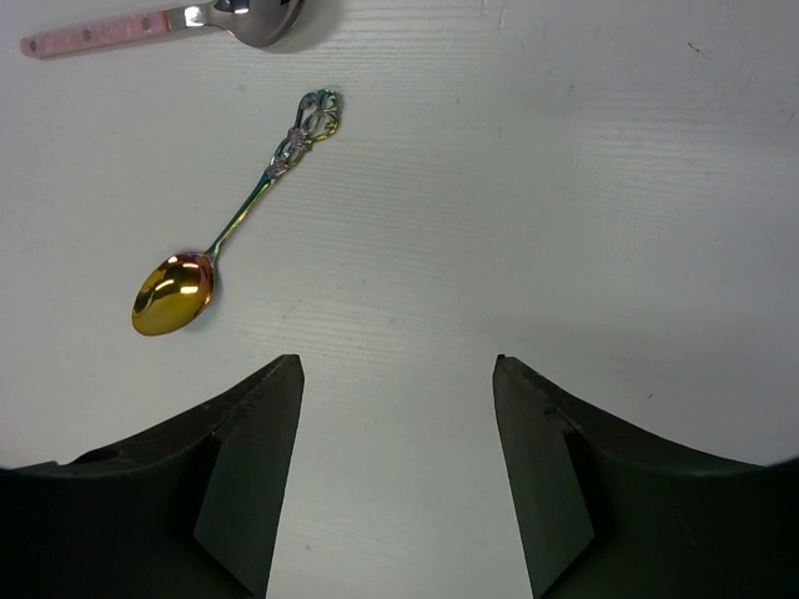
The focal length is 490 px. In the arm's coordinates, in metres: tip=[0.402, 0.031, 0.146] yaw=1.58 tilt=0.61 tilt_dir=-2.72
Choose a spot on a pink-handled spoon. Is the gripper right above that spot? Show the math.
Pink-handled spoon: at (259, 24)
Going straight down, the gripper lands at: (466, 261)
Gap right in the image ≈ -0.107 m
Gap up in the image ≈ 0.124 m
Image right, in the arm's axes = (cos(yaw), sin(yaw)) = (cos(1.58), sin(1.58)) = (-0.009, 1.000)
Image up, in the arm's axes = (-sin(yaw), cos(yaw)) = (-1.000, -0.009)
Move = gap right × image right + gap up × image up = -0.107 × (-0.009, 1.000) + 0.124 × (-1.000, -0.009) = (-0.123, -0.108) m
Target = tip + move = (0.402, 0.031) + (-0.123, -0.108) = (0.279, -0.077) m
Length of the move = √((-0.123)² + (-0.108)²) = 0.164 m
Lined up (within 0.02 m)? 0.164 ≥ 0.02, so no
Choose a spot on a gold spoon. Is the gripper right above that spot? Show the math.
Gold spoon: at (172, 296)
Going straight down, the gripper lands at: (466, 261)
Gap right in the image ≈ -0.185 m
Gap up in the image ≈ -0.028 m
Image right, in the arm's axes = (cos(yaw), sin(yaw)) = (cos(1.58), sin(1.58)) = (-0.009, 1.000)
Image up, in the arm's axes = (-sin(yaw), cos(yaw)) = (-1.000, -0.009)
Move = gap right × image right + gap up × image up = -0.185 × (-0.009, 1.000) + (-0.028) × (-1.000, -0.009) = (0.030, -0.185) m
Target = tip + move = (0.402, 0.031) + (0.030, -0.185) = (0.432, -0.154) m
Length of the move = √(0.030² + (-0.185)²) = 0.187 m
Lined up (within 0.02 m)? 0.187 ≥ 0.02, so no
